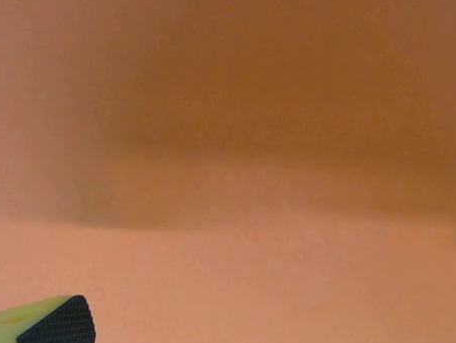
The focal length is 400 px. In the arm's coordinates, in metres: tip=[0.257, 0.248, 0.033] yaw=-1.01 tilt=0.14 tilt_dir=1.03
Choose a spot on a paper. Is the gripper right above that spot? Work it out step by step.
Paper: pixel (283, 123)
Going straight down, the gripper lands at: (288, 260)
Error right in the image ≈ -0.001 m
Error up in the image ≈ 0.040 m
Image right, in the arm's axes = (cos(yaw), sin(yaw)) = (cos(-1.01), sin(-1.01)) = (0.532, -0.847)
Image up, in the arm's axes = (-sin(yaw), cos(yaw)) = (0.847, 0.532)
Move = error right * image right + error up * image up = -0.001 * (0.532, -0.847) + 0.040 * (0.847, 0.532) = (0.033, 0.022) m
Target = tip + move = (0.257, 0.248) + (0.033, 0.022) = (0.290, 0.270) m
Distance to move = sqrt(0.033^2 + 0.022^2) = 0.040 m
Lined up (within 0.02 m)? 0.040 >= 0.02, so no
